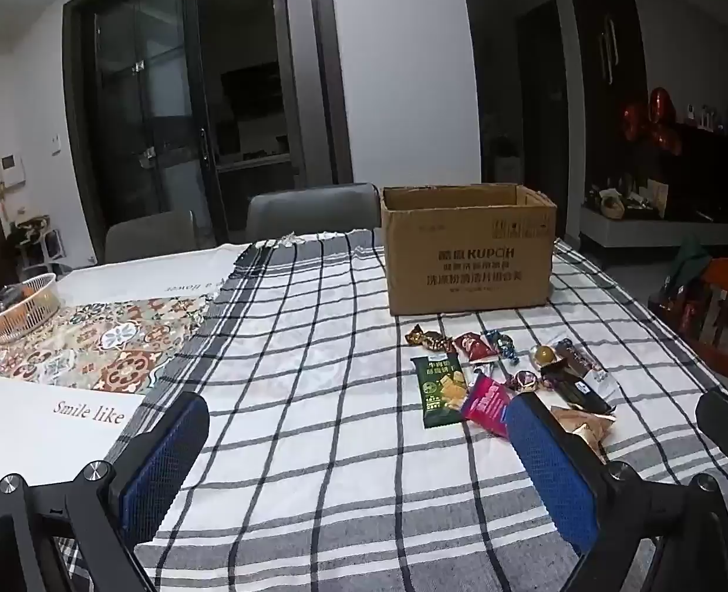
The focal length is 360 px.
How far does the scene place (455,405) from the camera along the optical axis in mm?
322

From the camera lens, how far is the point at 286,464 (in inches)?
11.41

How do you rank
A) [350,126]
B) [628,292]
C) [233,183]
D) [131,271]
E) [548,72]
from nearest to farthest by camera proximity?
[628,292], [131,271], [350,126], [548,72], [233,183]

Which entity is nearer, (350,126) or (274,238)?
(274,238)

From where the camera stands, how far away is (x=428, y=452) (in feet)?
0.95

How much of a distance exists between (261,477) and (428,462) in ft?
0.47

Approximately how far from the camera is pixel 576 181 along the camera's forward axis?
2386mm

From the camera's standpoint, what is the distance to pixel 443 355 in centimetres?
37.5

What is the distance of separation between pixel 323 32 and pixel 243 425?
157.2 centimetres

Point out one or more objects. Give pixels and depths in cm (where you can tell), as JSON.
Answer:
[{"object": "white basket", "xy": [22, 304]}, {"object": "open cardboard box", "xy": [467, 256], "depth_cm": 45.0}, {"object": "checked tablecloth", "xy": [304, 421], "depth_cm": 33.8}, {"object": "green packet", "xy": [440, 388], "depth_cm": 34.1}, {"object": "red packet", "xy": [488, 403], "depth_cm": 29.6}]

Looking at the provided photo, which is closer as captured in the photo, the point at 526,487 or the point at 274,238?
the point at 526,487

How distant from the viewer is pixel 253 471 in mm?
283

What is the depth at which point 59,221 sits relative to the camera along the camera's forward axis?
5.231ft

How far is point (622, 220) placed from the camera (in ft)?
6.39

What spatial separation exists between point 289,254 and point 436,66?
115.5 centimetres

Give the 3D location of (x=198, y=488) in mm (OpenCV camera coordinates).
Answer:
(-146, 171, 263)

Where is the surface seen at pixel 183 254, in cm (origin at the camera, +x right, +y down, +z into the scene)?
(-50.0, -11.5, 90.9)

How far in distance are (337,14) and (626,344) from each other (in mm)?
1597
